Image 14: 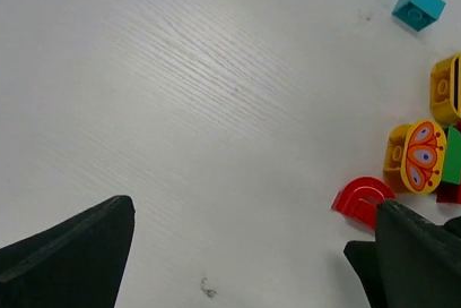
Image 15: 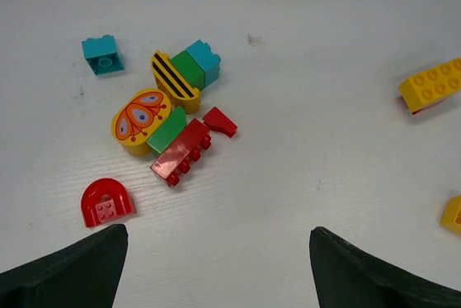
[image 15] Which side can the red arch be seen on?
left

